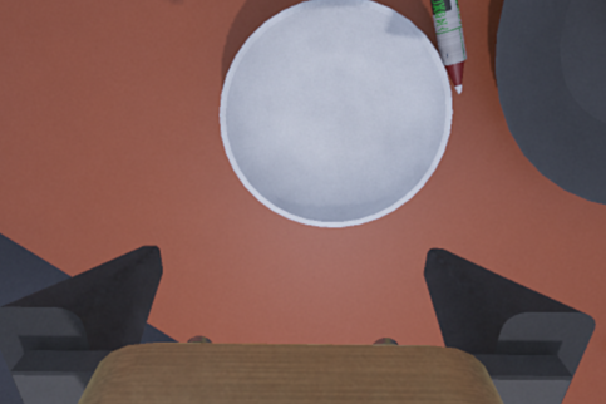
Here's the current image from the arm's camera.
### What's the lateral misalignment of the marker near (x=446, y=11) relative to the jaws (centimeters)?
7.9 centimetres to the right or so.

### For the TCP to reach the bowl near (x=335, y=112), what translation is needed in the TCP frame (centimeters)?
Move 2.4 centimetres to the right, 1.2 centimetres up and 13.3 centimetres forward.

### if the hand moves 20 centimetres straight ahead, does it still fall short of the marker near (x=446, y=11)
No

### How far away along the pointing direction is pixel (x=37, y=74) from the gripper fingertips (centimeters)?
It's 14.4 centimetres.

